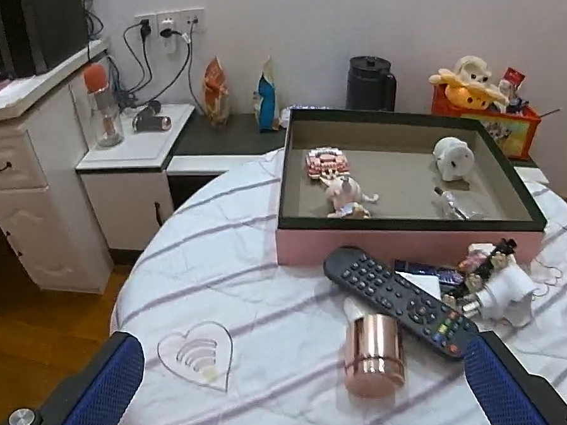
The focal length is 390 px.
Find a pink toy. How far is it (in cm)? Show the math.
Position in the image: (326, 163)
Endpoints: (306, 171), (344, 155)
Apparent span = √((344 − 306)² + (171 − 155)²) = 41 px
True span ≈ 5.3 cm
Depth = focal length × true span ÷ apparent span = 390 × 5.3 ÷ 41 = 50.4 cm
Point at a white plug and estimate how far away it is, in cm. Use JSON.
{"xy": [503, 292], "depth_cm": 30.7}
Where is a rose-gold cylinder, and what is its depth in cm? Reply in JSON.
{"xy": [372, 362], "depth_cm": 26.6}
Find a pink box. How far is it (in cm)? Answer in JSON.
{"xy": [405, 245], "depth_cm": 36.3}
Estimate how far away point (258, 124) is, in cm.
120.1
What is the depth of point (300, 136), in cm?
53.9
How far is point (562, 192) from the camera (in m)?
1.505
